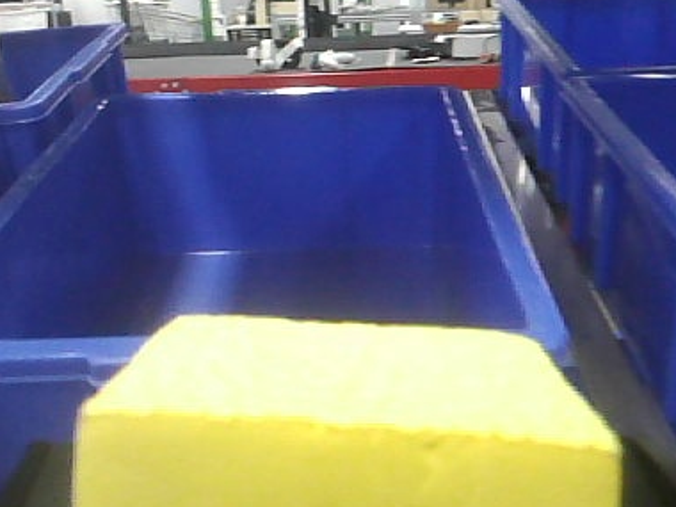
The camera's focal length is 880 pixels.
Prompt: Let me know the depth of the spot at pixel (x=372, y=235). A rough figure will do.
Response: Roughly 89 centimeters from the viewpoint.

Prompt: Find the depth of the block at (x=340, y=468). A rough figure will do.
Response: Depth: 7 centimeters.

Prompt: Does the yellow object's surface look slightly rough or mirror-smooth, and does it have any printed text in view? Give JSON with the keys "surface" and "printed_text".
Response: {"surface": "slightly rough", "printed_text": false}

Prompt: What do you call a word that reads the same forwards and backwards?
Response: A palindrome

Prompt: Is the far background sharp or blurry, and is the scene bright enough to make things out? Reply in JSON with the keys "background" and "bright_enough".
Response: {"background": "blurry", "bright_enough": true}

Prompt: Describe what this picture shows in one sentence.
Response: A yellow, foam-like block is seen up close in front of an empty blue plastic bin, with more blue bins on either side and a cluttered indoor workspace behind.

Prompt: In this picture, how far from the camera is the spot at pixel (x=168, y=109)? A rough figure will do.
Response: The depth is 83 centimeters.

